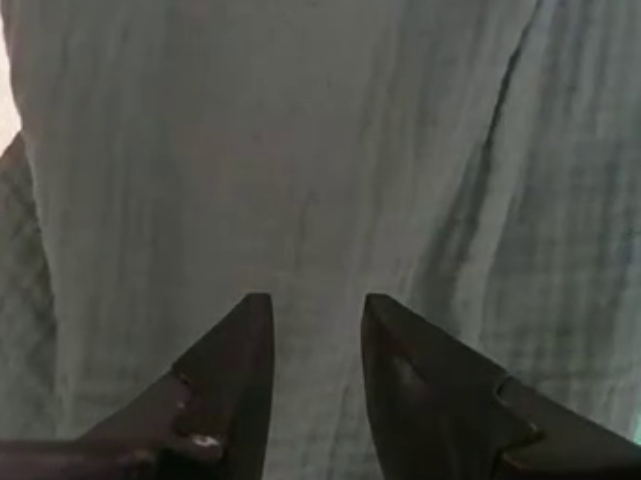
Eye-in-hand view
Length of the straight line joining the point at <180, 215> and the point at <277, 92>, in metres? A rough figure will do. roughly 0.04 metres
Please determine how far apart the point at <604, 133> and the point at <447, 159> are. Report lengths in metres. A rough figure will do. roughly 0.05 metres
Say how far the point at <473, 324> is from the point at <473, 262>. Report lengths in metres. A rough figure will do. roughly 0.02 metres
